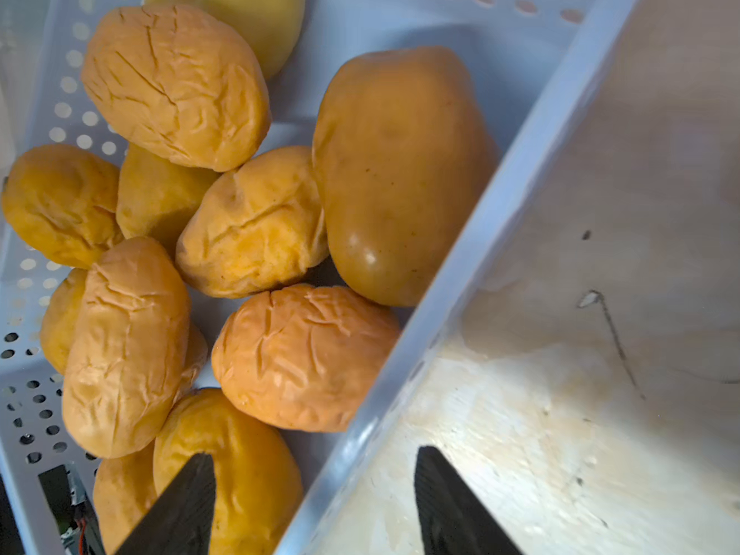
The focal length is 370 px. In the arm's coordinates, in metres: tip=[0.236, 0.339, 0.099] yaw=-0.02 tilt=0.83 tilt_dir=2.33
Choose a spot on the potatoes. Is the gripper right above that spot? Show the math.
Potatoes: at (302, 354)
Spot straight below the gripper: (330, 465)
Error right in the picture ≈ -0.029 m
Error up in the picture ≈ 0.022 m
Picture right, in the arm's axes = (cos(yaw), sin(yaw)) = (cos(-0.02), sin(-0.02)) = (1.000, -0.020)
Picture up, in the arm's axes = (-sin(yaw), cos(yaw)) = (0.020, 1.000)
Move = error right × picture right + error up × picture up = -0.029 × (1.000, -0.020) + 0.022 × (0.020, 1.000) = (-0.029, 0.023) m
Goal = tip + move = (0.236, 0.339) + (-0.029, 0.023) = (0.207, 0.362) m
Length of the move = √((-0.029)² + 0.023²) = 0.037 m
Lined up (within 0.02 m)? 0.037 ≥ 0.02, so no
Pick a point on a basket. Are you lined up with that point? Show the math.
Basket: at (516, 170)
Spot straight below the gripper: (330, 465)
Error right in the picture ≈ 0.048 m
Error up in the picture ≈ 0.065 m
Picture right, in the arm's axes = (cos(yaw), sin(yaw)) = (cos(-0.02), sin(-0.02)) = (1.000, -0.020)
Picture up, in the arm's axes = (-sin(yaw), cos(yaw)) = (0.020, 1.000)
Move = error right × picture right + error up × picture up = 0.048 × (1.000, -0.020) + 0.065 × (0.020, 1.000) = (0.049, 0.064) m
Goal = tip + move = (0.236, 0.339) + (0.049, 0.064) = (0.285, 0.403) m
Length of the move = √(0.049² + 0.064²) = 0.081 m
Lined up (within 0.02 m)? 0.081 ≥ 0.02, so no
